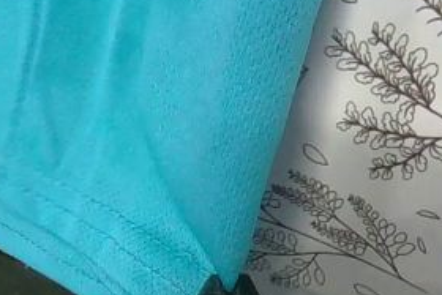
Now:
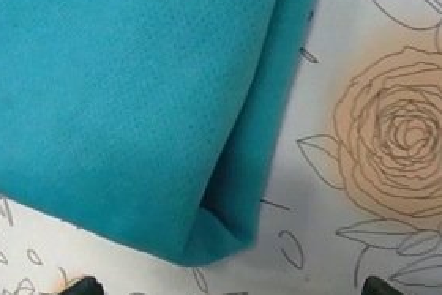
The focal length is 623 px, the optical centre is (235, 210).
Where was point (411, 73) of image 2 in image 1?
out of view
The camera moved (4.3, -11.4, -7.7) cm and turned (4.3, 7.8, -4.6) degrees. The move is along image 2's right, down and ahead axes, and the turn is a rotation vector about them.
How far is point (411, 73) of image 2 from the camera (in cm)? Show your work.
In image 1: out of view, so can't triangulate
Estimated depth ≈ 13.7 cm
